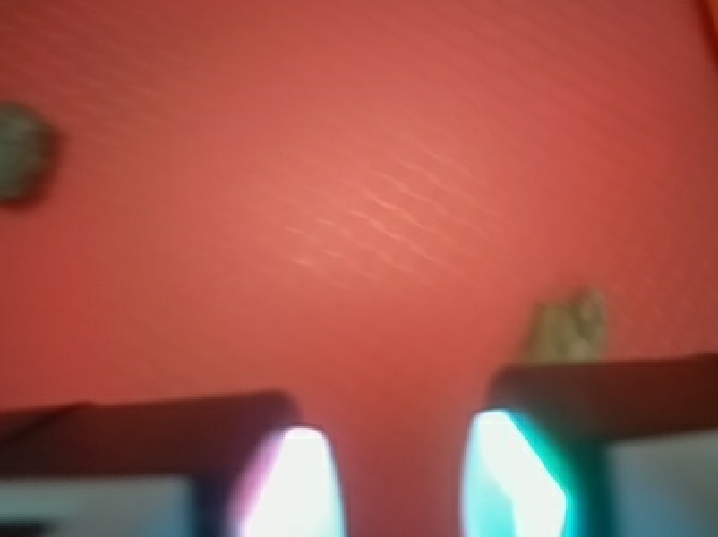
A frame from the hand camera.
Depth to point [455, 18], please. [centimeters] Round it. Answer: 22 centimeters.
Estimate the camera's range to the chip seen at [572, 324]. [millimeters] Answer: 208 millimeters.
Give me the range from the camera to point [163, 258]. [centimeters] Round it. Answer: 22 centimeters.
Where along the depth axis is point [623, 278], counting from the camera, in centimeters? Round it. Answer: 21 centimeters.
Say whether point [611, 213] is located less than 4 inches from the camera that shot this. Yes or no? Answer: No.
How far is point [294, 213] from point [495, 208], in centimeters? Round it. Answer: 7 centimeters.
